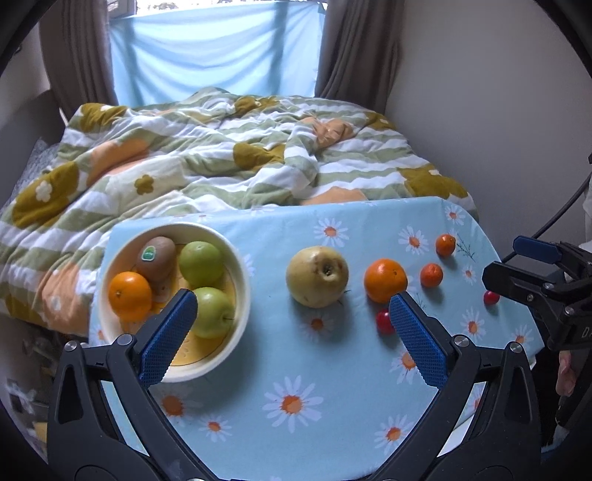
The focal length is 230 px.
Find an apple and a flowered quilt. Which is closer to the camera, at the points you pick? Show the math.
Apple: at (317, 274), depth ≈ 22.8 cm
Flowered quilt: at (217, 149), depth ≈ 67.0 cm
Depths: 22.8 < 67.0
Closer to the camera: apple
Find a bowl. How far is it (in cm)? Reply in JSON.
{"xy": [198, 356], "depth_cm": 20.1}
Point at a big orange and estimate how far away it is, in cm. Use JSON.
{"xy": [385, 278], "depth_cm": 24.8}
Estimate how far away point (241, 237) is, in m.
0.316
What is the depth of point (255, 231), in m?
0.325
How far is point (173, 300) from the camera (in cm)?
9.1
